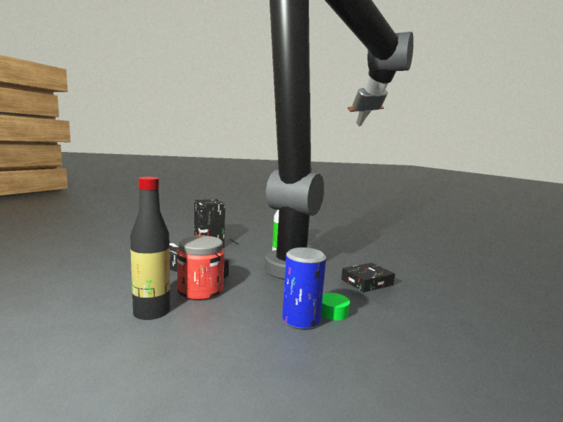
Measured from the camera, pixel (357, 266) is 77 centimetres away.
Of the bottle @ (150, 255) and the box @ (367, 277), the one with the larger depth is the box.
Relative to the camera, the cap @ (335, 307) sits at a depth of 57 centimetres.
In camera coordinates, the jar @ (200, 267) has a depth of 60 centimetres.
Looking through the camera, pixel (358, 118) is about 108 centimetres away.
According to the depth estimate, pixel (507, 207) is 196 centimetres from the camera.
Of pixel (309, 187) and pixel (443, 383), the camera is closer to pixel (443, 383).
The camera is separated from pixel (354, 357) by 48 centimetres.
